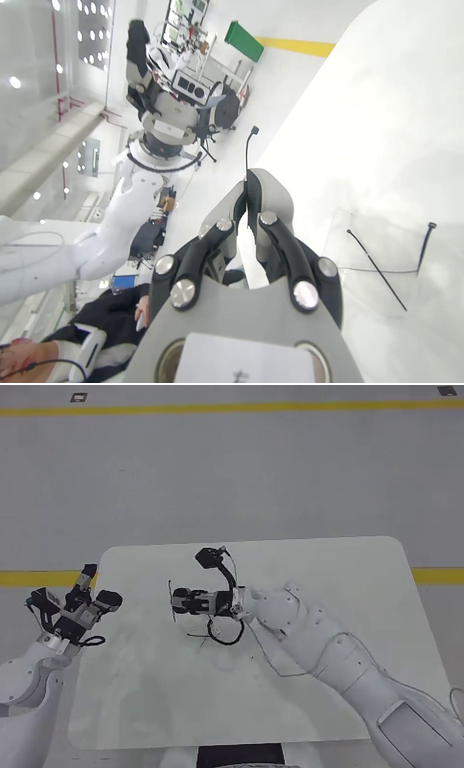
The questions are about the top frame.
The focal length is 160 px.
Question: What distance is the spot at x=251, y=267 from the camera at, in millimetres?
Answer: 385 millimetres

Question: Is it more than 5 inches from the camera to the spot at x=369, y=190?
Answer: yep

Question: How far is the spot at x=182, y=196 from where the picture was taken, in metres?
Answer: 3.975 metres

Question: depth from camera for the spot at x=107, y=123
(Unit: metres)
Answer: 5.446 metres

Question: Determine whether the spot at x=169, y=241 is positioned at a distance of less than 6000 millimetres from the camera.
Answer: yep

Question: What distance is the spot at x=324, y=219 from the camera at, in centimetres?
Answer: 27.3 centimetres

